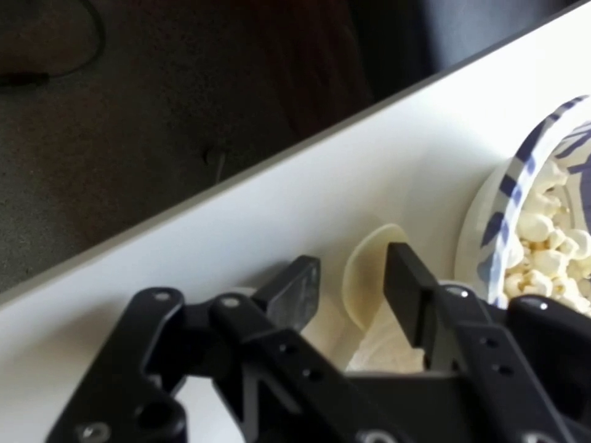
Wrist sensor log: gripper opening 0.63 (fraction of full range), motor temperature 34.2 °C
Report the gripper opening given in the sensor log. 0.63 of full range
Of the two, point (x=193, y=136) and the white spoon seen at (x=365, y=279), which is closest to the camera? the white spoon seen at (x=365, y=279)
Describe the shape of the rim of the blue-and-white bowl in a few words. Round and curved
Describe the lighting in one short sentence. The white surface is brightly lit while the floor area beyond it is dark.
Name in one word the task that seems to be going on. Scooping
